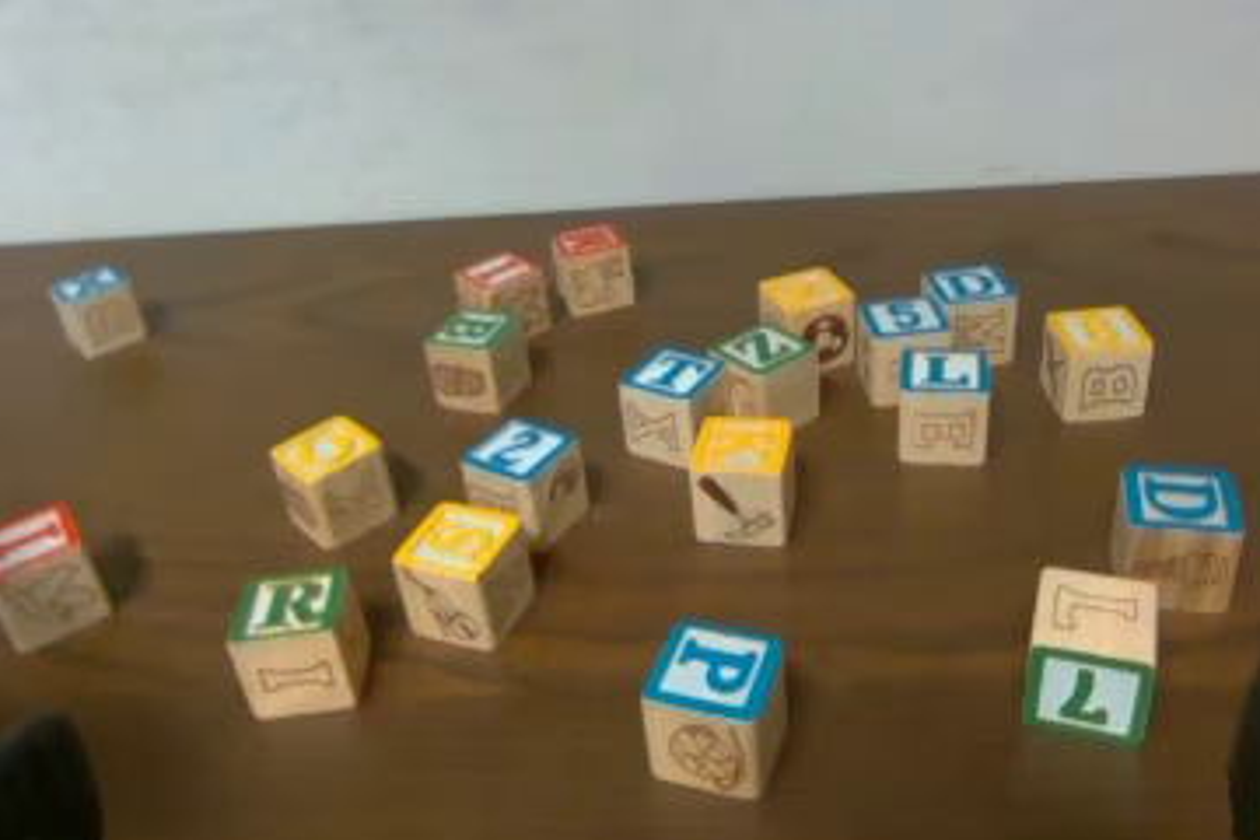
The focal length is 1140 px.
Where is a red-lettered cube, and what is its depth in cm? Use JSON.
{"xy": [33, 572], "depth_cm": 35.3}
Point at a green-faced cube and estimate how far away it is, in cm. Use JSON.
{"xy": [299, 645], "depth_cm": 31.5}
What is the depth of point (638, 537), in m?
0.383
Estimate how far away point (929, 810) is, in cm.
28.2
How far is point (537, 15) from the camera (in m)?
0.573
